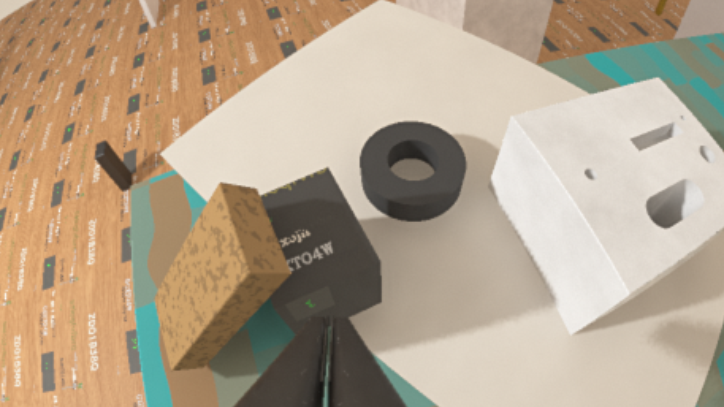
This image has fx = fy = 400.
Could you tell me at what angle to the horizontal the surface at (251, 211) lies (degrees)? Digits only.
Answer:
46
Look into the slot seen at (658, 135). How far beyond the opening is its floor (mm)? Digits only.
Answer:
12
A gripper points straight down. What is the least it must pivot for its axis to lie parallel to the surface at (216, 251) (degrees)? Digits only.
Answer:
46
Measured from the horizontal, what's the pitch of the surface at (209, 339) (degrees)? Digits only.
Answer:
90
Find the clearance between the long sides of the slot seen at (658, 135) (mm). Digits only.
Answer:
9
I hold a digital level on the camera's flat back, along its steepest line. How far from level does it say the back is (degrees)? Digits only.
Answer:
33
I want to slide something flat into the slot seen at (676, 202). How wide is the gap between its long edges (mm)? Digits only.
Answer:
19
